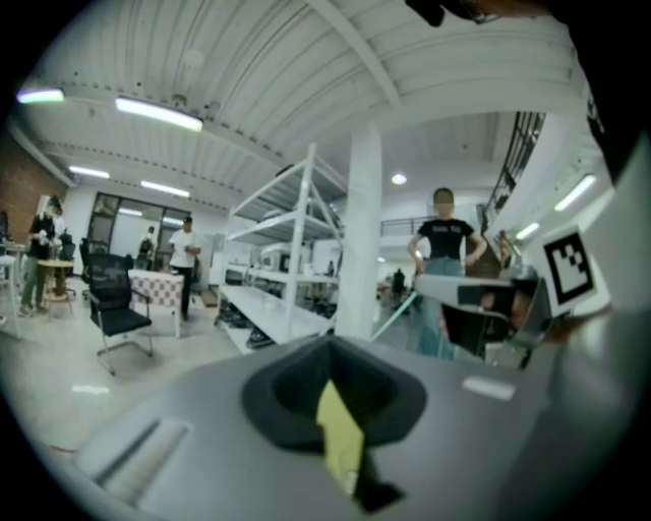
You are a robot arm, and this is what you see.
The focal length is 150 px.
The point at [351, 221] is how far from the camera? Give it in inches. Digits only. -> 47.5
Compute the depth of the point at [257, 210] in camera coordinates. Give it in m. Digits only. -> 2.034
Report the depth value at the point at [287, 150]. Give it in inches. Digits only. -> 81.5
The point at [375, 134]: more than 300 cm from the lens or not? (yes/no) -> No.
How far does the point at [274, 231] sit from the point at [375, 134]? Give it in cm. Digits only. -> 147.0
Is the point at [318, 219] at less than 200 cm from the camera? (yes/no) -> Yes.
